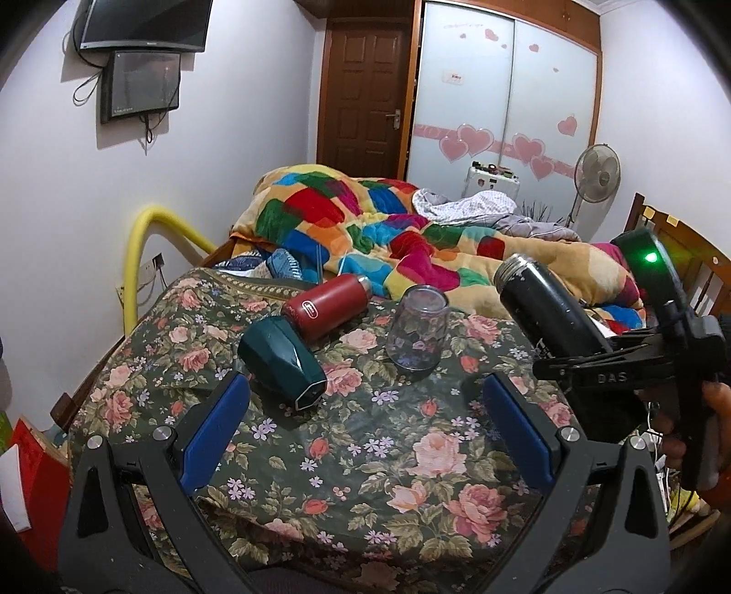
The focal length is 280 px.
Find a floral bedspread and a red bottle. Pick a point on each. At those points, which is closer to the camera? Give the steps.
Floral bedspread: at (394, 487), depth: about 21.1 cm
Red bottle: at (323, 308), depth: about 33.5 cm
Compare the depths: 21.1 < 33.5
Closer to the camera: floral bedspread
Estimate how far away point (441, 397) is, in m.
0.293
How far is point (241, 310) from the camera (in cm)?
53.5
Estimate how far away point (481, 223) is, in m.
0.838
